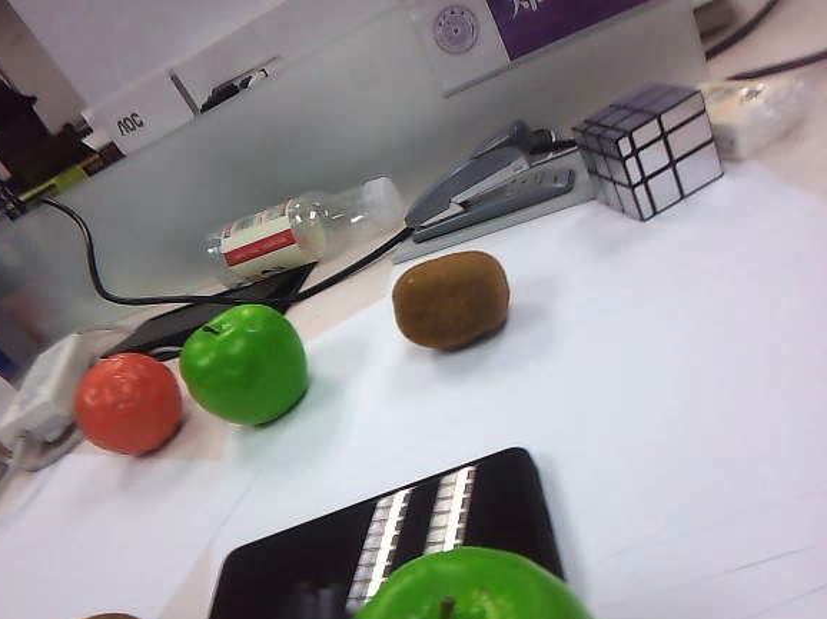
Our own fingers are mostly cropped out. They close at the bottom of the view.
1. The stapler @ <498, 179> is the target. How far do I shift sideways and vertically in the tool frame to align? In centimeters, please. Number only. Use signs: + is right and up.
9.2, -7.2
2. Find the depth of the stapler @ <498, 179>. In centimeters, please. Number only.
49.5
